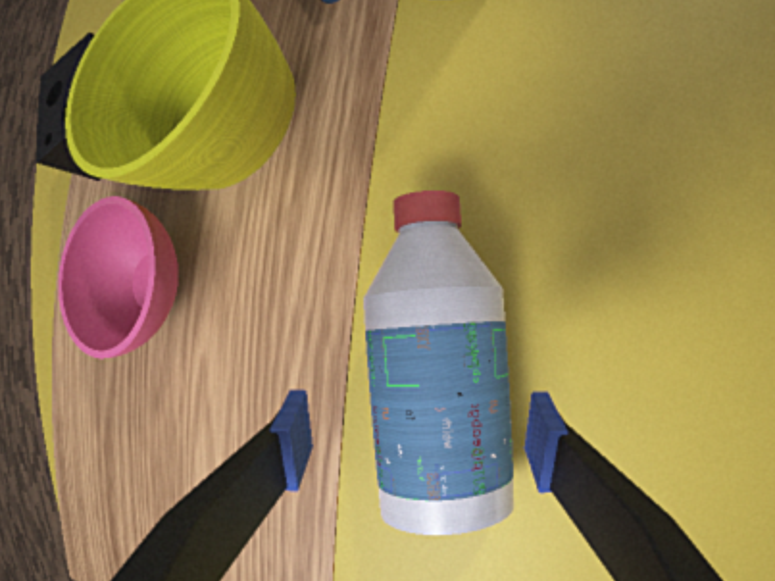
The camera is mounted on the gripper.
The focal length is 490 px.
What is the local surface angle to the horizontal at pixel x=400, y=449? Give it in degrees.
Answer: 22
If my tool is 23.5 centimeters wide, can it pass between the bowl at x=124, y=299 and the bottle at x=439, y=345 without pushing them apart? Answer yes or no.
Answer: no
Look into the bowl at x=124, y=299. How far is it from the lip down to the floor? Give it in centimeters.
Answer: 4.4
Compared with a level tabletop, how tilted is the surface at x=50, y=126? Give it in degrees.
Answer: 1
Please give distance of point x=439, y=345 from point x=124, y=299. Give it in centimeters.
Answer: 23.1
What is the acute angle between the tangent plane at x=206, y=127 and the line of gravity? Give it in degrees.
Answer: 4
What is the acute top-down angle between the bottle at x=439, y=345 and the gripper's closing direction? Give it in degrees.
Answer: 85
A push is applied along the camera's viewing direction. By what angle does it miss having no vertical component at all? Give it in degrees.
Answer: 72
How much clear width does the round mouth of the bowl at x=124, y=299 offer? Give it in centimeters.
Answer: 8.6
